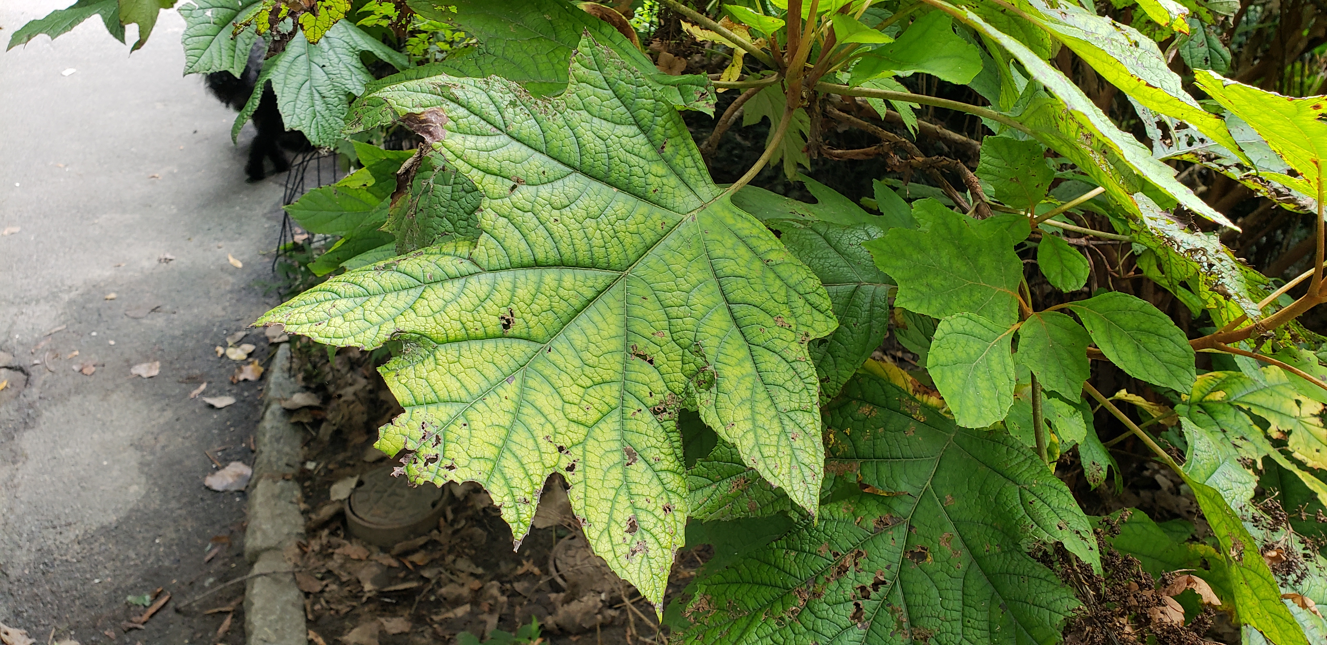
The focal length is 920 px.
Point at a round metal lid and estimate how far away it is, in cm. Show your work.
Position in the image: (392, 499)
Edges: (351, 498), (439, 501)
Apparent size = sqrt((439 - 351)^2 + (501 - 498)^2) = 88 px
True size: about 13.4 cm
Depth = focal length * true size / apparent size = 920 * 13.4 / 88 = 140.1 cm
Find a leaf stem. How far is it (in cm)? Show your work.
Position in the image: (923, 101)
Edges: (819, 83), (1031, 130)
Apparent size = sqrt((1031 - 819)^2 + (130 - 83)^2) = 217 px
True size: about 11.7 cm
Depth = focal length * true size / apparent size = 920 * 11.7 / 217 = 49.6 cm
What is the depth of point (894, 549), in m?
0.487
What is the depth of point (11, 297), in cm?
191.7
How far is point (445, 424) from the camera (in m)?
0.405
